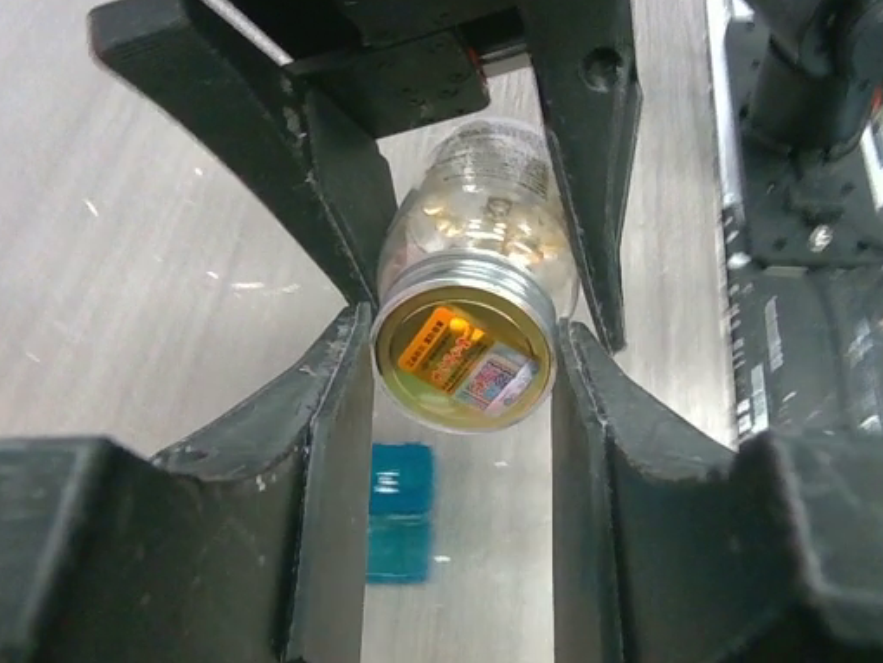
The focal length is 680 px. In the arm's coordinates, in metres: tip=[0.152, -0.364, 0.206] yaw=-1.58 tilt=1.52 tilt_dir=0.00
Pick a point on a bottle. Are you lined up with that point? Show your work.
Bottle: at (478, 269)
Going straight down, the gripper lands at: (459, 330)
Offset right in the image ≈ 0.006 m
Offset up in the image ≈ 0.005 m
Image right, in the arm's axes = (cos(yaw), sin(yaw)) = (cos(-1.58), sin(-1.58)) = (-0.009, -1.000)
Image up, in the arm's axes = (-sin(yaw), cos(yaw)) = (1.000, -0.009)
Move = offset right · image right + offset up · image up = 0.006 · (-0.009, -1.000) + 0.005 · (1.000, -0.009) = (0.005, -0.006) m
Goal = tip + move = (0.152, -0.364) + (0.005, -0.006) = (0.157, -0.370) m
Length of the move = √(0.005² + (-0.006)²) = 0.008 m
Lined up (within 0.02 m)? 0.008 < 0.02, so yes
